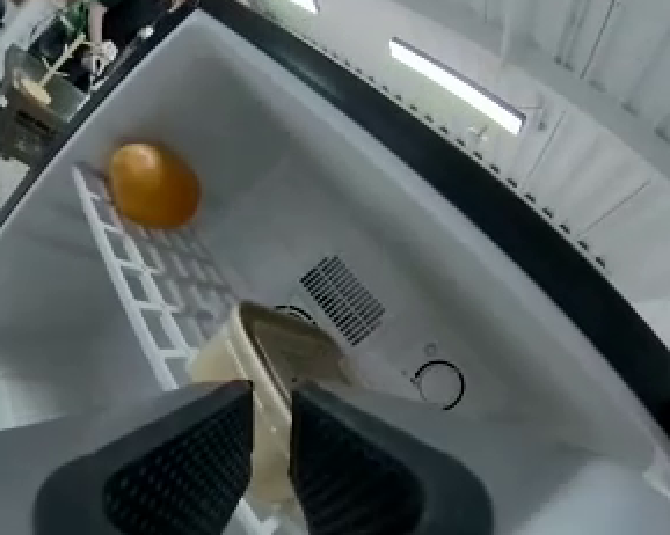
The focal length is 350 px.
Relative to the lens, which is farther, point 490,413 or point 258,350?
point 490,413

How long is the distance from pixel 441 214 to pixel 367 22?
3543 mm

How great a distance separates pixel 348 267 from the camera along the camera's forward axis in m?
0.357

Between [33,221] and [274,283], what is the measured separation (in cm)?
24.3

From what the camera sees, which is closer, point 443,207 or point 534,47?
point 443,207

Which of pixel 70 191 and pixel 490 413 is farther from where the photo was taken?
pixel 490 413

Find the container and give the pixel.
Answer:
(286,350)

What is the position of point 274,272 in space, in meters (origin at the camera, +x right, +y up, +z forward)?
(-0.064, -0.006, 0.375)

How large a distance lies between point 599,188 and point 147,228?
3.210 meters

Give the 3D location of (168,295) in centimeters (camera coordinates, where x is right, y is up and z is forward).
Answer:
(-11.6, -2.2, 22.9)

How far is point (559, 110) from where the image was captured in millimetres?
2158

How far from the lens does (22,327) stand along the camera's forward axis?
29.6cm

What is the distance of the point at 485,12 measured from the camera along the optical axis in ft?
6.238

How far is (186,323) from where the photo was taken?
0.740ft

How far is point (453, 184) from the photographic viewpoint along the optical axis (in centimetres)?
13.9

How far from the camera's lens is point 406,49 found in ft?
7.658

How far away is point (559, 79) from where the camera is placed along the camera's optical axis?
5.861 ft

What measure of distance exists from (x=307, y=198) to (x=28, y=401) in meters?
0.382
